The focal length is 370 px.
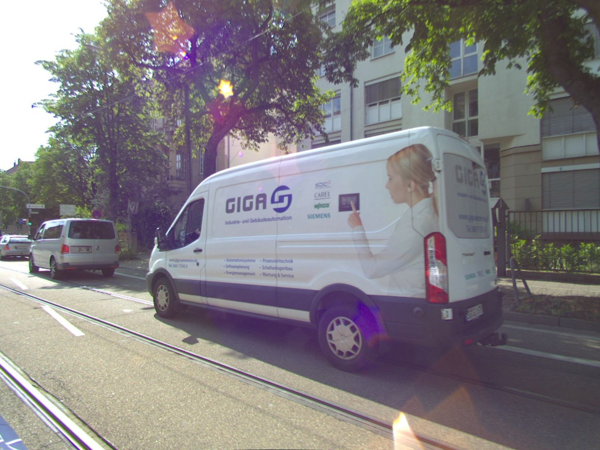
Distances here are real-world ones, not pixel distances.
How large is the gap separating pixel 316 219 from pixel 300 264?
548 mm

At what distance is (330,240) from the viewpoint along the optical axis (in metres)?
4.12

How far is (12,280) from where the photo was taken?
38.3 ft

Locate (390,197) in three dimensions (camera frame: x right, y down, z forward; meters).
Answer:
(0.89, -0.26, 3.73)

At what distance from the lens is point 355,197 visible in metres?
3.97

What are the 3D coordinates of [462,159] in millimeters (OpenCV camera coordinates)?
(1431, -562, 3388)

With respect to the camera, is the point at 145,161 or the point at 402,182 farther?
the point at 145,161

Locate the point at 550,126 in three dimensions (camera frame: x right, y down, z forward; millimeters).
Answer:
(10409, -3966, 16127)

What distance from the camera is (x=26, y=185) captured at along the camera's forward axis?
4128 cm

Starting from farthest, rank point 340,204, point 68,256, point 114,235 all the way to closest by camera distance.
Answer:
point 114,235, point 68,256, point 340,204

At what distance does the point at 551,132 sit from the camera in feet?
53.0

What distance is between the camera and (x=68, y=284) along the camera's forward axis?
35.1ft

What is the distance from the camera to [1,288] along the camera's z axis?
32.6 ft

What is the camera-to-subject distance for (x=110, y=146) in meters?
19.3

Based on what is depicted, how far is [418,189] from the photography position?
11.6 feet

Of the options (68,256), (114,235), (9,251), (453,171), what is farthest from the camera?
(9,251)

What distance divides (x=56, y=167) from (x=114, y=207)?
2742cm

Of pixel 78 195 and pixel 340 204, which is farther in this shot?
pixel 78 195

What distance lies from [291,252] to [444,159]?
1.93 meters

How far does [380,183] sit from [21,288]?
35.0 ft

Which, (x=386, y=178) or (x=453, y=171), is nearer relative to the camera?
(x=453, y=171)

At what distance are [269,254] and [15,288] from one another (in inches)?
365

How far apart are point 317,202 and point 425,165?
1245 mm
